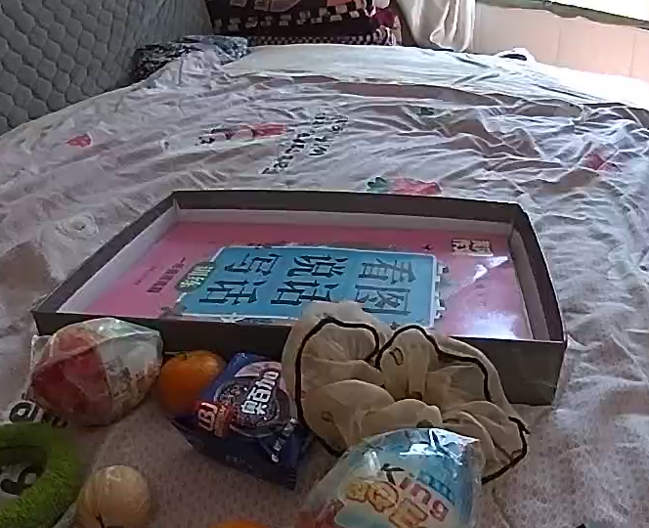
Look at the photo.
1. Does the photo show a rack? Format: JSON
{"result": false}
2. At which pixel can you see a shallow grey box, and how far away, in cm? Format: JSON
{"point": [546, 361], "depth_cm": 28}
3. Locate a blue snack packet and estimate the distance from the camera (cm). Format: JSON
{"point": [248, 424], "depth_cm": 25}
